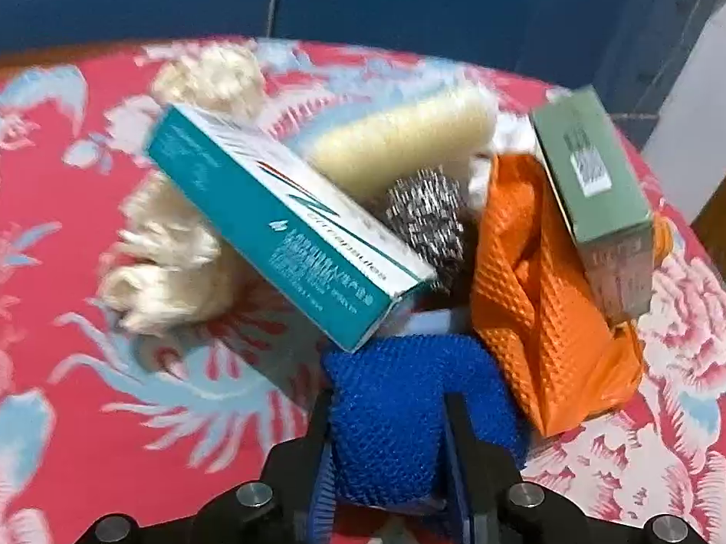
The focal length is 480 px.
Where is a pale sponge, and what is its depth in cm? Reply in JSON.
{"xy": [369, 152], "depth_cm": 17.1}
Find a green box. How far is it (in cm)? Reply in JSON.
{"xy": [607, 215], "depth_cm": 12.7}
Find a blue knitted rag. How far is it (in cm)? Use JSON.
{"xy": [386, 419], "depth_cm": 11.1}
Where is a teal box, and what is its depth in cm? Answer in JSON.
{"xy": [297, 229], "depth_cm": 11.7}
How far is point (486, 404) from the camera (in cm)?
13.2
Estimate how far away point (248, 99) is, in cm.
21.4
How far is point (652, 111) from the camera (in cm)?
122.2
